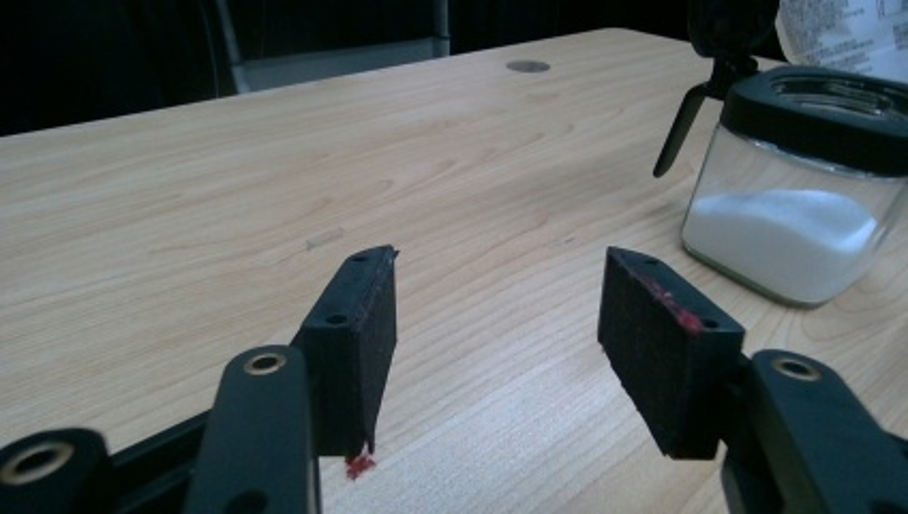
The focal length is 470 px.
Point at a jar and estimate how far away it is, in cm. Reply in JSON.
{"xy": [795, 208], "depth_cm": 18.9}
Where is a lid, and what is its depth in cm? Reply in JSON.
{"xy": [827, 112], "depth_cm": 17.1}
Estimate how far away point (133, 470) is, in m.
0.06
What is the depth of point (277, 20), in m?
1.58
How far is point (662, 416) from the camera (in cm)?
7.8
